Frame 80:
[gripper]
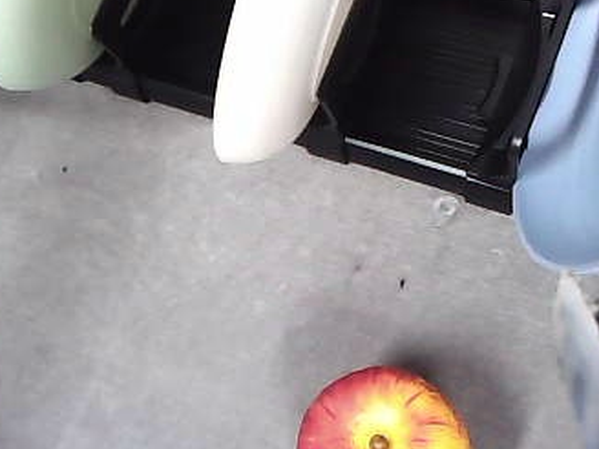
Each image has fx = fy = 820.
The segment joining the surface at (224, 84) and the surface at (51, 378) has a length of 230 millimetres.
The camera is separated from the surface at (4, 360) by 464 millimetres.
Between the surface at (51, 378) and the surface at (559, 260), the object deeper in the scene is the surface at (51, 378).
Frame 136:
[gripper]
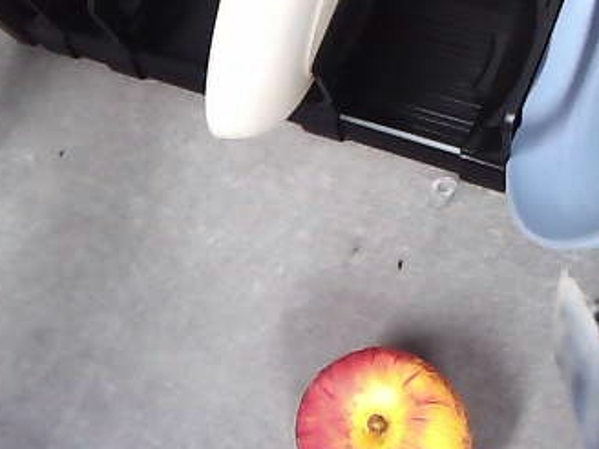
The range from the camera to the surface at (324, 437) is 339 millimetres.
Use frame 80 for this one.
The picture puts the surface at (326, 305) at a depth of 424 millimetres.
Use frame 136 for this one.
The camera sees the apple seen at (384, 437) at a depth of 335 millimetres.
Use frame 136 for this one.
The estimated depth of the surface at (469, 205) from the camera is 413 millimetres.
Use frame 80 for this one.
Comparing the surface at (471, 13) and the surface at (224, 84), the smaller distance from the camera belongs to the surface at (224, 84).
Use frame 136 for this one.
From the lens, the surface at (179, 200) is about 457 millimetres away.
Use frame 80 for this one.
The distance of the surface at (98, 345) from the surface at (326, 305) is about 128 millimetres.
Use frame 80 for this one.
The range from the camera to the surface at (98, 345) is 451 millimetres.
